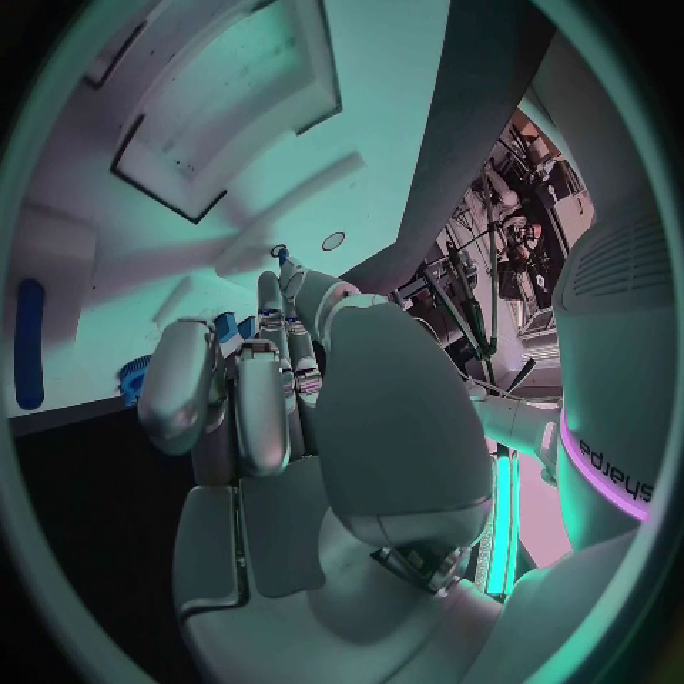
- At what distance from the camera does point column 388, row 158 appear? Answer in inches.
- ~4.1 inches
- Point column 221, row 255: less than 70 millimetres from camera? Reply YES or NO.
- NO
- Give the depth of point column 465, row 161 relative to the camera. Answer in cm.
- ~13.8 centimetres
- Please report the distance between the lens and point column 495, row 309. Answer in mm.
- ~539 millimetres
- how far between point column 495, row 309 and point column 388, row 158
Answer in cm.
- ~68.3 centimetres
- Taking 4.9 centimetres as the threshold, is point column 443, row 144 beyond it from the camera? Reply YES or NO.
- YES
